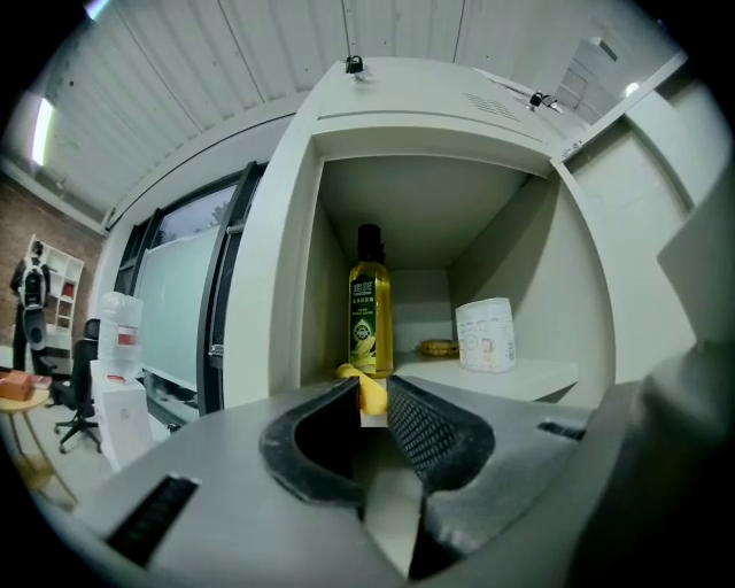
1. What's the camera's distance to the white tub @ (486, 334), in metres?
I'd say 0.168 m.
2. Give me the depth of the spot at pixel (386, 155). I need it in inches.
About 5.3 in.
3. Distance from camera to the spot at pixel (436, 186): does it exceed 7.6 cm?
yes
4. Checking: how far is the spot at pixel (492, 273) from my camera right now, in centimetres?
Looks like 28.3 cm.
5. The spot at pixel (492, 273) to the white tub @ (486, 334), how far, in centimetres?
Estimated: 17.2 cm.
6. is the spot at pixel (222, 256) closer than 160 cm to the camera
yes
